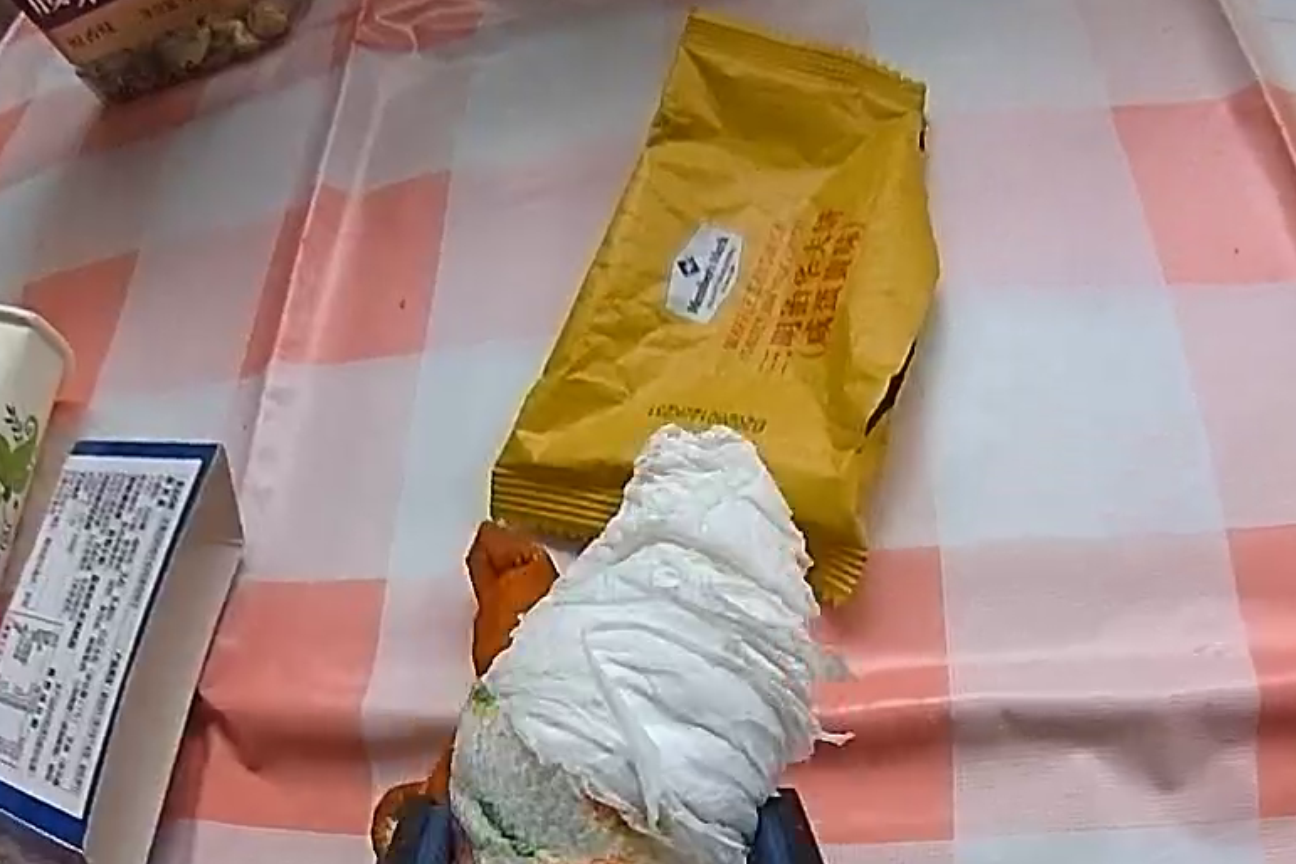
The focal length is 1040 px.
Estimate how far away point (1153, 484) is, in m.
0.178
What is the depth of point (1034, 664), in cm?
17.2
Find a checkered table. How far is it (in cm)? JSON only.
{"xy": [1281, 416], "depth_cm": 17.4}
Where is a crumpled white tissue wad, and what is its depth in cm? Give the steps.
Location: (631, 748)
Edges: (458, 731), (751, 835)
Size in the image = √((751 - 458)² + (835 - 731)²) = 311 px
Physical size ≈ 3.6 cm
Distance from the camera = focal length · physical size / size in the image = 1040 · 3.6 / 311 = 12.0 cm
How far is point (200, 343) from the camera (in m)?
0.263
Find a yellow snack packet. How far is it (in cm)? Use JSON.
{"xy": [742, 293], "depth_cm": 21.1}
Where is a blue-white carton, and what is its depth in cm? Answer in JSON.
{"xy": [101, 649], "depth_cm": 20.3}
